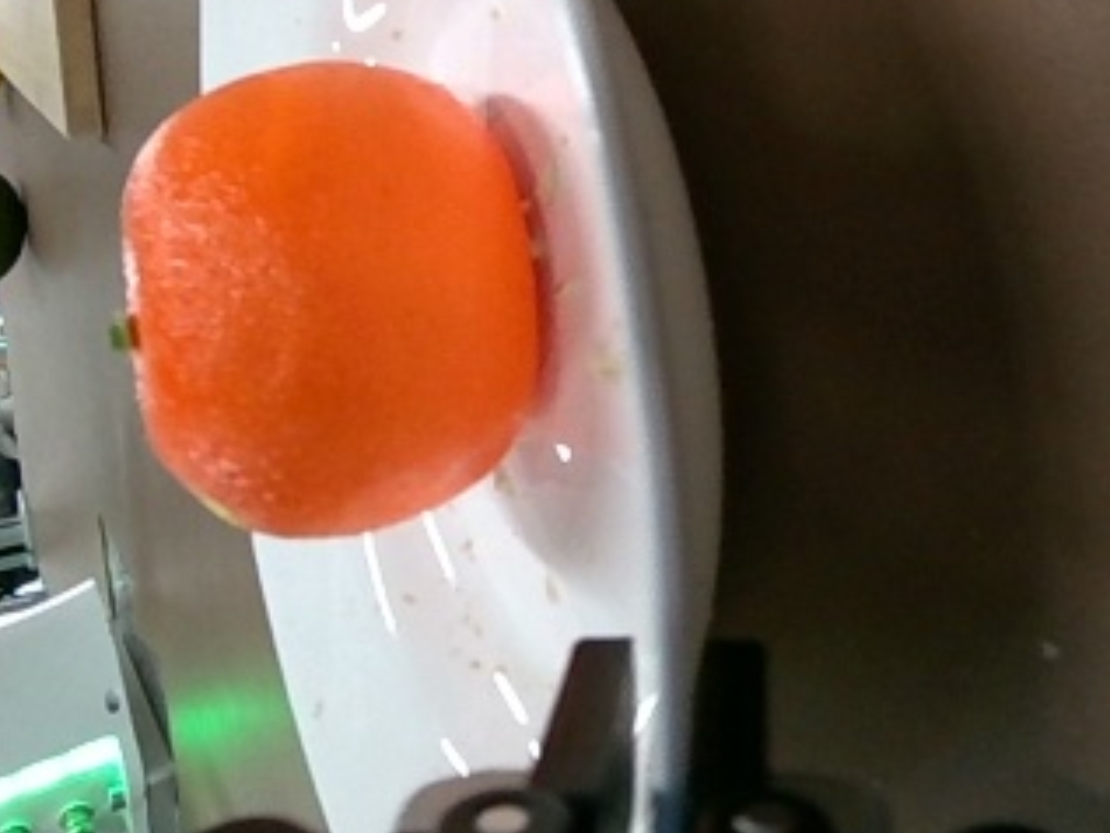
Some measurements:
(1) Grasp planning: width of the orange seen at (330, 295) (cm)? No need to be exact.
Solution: 6 cm
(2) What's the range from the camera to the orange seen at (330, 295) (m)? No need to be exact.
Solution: 0.18 m
